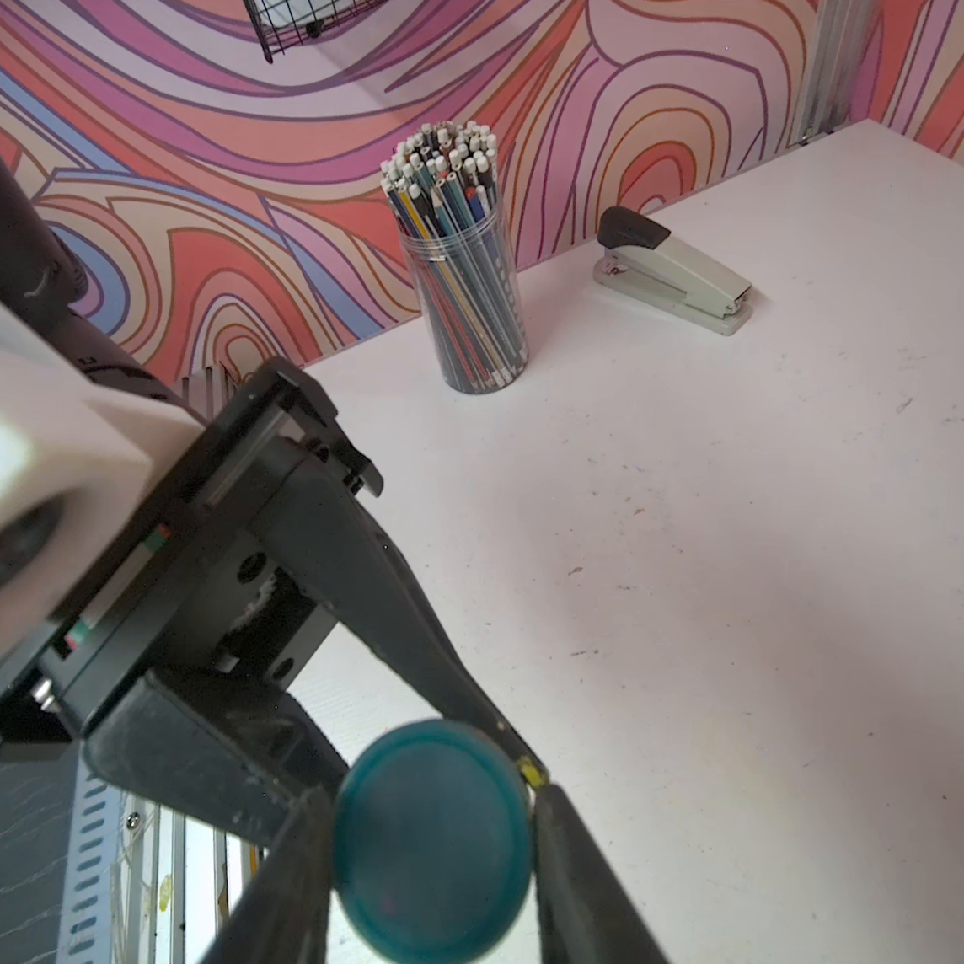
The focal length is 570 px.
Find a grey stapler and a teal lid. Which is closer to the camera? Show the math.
Grey stapler: at (652, 266), depth ~ 49.8 cm
Teal lid: at (433, 817), depth ~ 9.1 cm
Comparison: 9.1 < 49.8
Closer to the camera: teal lid
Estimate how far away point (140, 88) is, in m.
0.480
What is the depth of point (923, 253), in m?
0.466
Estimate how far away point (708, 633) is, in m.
0.353
